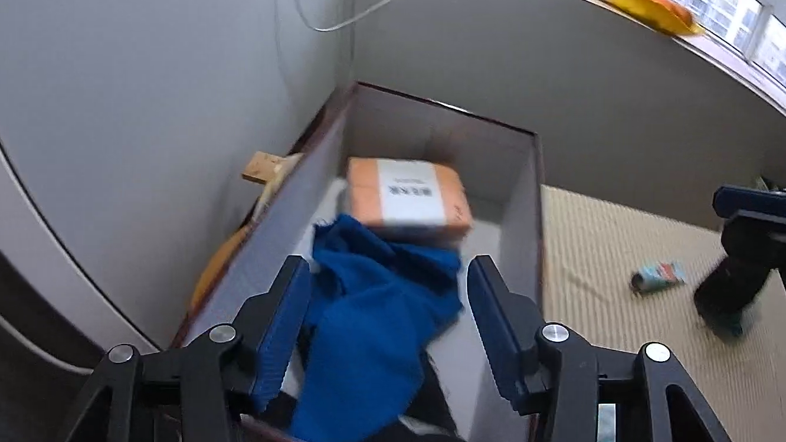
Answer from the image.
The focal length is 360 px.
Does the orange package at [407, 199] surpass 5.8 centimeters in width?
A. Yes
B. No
A
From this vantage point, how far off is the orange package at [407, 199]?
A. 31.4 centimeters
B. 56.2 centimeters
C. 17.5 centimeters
A
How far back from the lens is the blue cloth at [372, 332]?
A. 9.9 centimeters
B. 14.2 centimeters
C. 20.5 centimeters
C
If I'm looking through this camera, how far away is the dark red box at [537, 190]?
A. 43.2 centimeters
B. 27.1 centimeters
B
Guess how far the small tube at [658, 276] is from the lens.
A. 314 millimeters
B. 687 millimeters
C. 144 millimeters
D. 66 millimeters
A
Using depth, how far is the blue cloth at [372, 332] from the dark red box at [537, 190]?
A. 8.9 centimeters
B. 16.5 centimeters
B
